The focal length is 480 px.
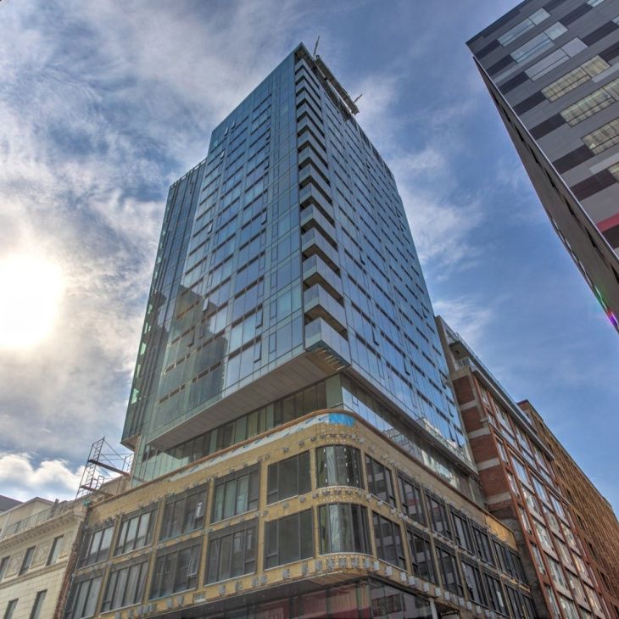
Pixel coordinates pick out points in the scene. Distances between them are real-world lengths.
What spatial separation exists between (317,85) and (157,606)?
199ft

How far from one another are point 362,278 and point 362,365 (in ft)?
37.8

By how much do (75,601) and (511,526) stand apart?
120ft

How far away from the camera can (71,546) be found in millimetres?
35188

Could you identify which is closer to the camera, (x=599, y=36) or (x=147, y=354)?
(x=599, y=36)

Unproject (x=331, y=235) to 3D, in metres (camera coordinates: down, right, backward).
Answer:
(-6.78, 1.98, -43.53)

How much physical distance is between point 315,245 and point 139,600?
1091 inches

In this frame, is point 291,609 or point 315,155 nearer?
point 291,609

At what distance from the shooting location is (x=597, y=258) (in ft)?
120

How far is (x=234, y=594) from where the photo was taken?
24500 millimetres

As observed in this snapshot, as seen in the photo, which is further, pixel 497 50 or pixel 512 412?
pixel 512 412

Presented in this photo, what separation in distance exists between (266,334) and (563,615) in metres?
34.7

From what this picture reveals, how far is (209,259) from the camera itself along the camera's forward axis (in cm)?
5216

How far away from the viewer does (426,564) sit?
91.1 feet

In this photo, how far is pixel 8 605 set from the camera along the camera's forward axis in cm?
3553

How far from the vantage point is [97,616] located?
99.1 ft

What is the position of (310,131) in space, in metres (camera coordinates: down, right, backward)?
(-19.62, 0.14, -52.38)

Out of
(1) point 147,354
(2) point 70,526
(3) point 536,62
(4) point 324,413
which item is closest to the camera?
(4) point 324,413

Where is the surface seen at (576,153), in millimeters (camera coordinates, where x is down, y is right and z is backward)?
(-11869, 20342, -36344)

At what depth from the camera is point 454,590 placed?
1145 inches

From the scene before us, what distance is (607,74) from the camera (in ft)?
129

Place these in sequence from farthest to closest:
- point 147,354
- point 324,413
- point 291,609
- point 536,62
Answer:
point 147,354, point 536,62, point 324,413, point 291,609

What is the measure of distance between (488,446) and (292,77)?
50.7 m
